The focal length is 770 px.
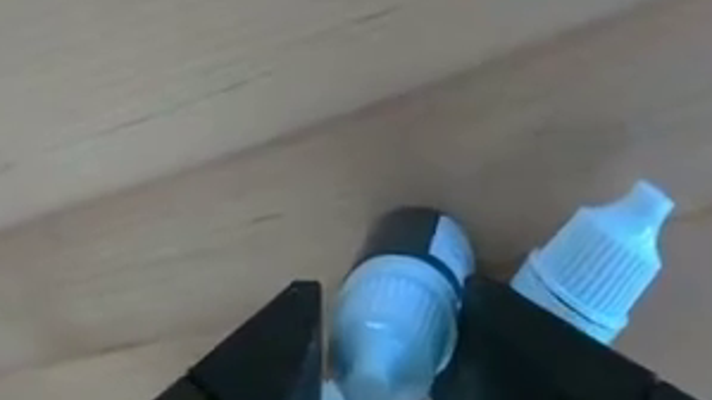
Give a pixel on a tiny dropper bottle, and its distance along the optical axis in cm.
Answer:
(391,327), 10.1 cm

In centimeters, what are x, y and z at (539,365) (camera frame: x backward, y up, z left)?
(-7.8, -1.6, -1.8)

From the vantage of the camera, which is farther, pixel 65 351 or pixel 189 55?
pixel 65 351

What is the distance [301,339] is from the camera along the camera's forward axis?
8.3 cm

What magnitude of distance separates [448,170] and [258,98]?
3.5 centimetres

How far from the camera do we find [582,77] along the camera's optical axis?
12.3 centimetres

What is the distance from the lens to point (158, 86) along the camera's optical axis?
0.14m

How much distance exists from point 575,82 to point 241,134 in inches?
2.21

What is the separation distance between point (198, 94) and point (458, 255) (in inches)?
2.07

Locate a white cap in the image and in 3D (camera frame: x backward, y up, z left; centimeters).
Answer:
[594,258], at (-11.8, -0.9, -3.5)

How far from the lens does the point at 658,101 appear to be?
4.81 inches

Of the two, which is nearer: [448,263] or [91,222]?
[448,263]

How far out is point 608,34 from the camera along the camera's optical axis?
0.12 m

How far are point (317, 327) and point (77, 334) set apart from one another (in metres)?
0.08

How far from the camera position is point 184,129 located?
13.6cm

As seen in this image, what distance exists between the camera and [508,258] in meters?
0.13

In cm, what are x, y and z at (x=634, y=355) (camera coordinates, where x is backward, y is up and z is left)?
(-13.6, -2.6, -4.7)

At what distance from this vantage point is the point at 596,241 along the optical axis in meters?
0.12
